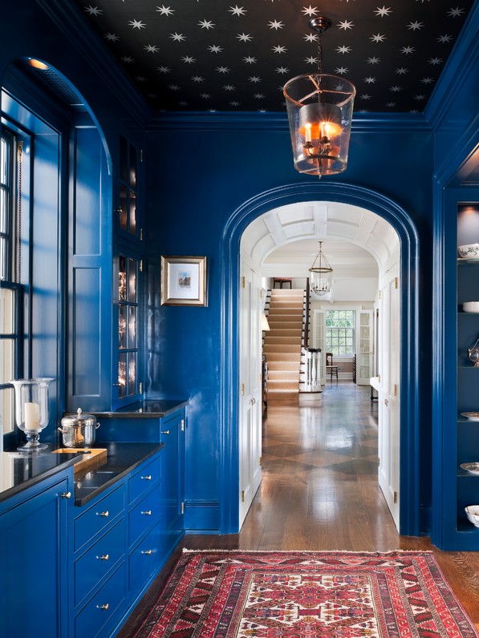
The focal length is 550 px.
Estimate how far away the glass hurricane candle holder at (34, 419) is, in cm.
273.6
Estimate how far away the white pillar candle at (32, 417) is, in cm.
272.3
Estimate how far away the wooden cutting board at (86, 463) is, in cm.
285.3
